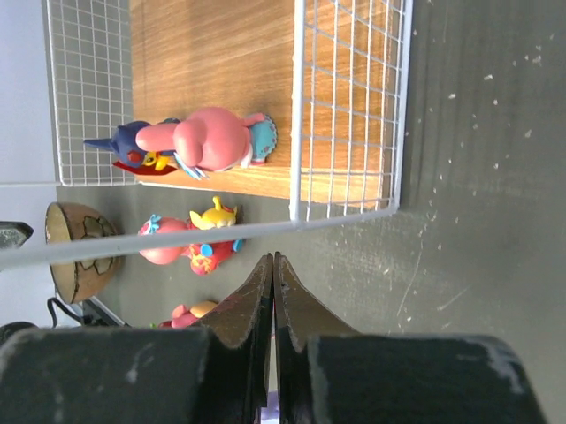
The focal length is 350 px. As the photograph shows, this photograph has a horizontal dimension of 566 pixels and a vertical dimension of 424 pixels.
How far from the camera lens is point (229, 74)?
0.822 ft

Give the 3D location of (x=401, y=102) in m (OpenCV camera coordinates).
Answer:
(0.060, -0.056, 0.174)

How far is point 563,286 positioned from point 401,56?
12.5cm

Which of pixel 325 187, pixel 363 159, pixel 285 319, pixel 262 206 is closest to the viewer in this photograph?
pixel 285 319

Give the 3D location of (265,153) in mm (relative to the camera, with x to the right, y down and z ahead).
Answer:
(-11, -40, 223)

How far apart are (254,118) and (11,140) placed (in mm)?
650

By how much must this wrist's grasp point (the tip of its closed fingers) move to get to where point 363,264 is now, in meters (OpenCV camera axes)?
(0.051, 0.009, 0.054)

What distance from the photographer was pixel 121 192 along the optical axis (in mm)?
440

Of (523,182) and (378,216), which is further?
(378,216)

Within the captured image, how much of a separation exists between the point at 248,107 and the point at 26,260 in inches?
7.70

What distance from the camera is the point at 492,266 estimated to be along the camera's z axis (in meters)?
0.156

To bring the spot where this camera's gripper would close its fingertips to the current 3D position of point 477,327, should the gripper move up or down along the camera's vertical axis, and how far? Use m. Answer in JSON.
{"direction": "down", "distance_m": 0.033}

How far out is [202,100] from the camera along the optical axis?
277 millimetres

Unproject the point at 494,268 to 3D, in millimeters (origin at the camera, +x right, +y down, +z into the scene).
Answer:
(96, 24, 155)

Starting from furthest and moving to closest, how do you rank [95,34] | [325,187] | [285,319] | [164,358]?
[95,34] > [325,187] > [285,319] > [164,358]

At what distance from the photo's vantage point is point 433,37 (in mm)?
162

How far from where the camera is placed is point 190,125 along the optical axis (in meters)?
0.186

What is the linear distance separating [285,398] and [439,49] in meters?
0.167

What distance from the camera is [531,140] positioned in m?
0.141

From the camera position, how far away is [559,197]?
13.6cm

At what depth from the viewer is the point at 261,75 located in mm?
228

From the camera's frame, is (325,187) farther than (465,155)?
Yes

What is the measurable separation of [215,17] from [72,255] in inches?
9.47

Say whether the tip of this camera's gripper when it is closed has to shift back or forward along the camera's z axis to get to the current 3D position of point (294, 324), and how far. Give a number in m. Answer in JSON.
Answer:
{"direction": "back", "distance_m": 0.072}

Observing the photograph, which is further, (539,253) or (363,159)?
(363,159)

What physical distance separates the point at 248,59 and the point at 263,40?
0.056ft

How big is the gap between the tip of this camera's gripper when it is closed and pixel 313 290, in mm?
92
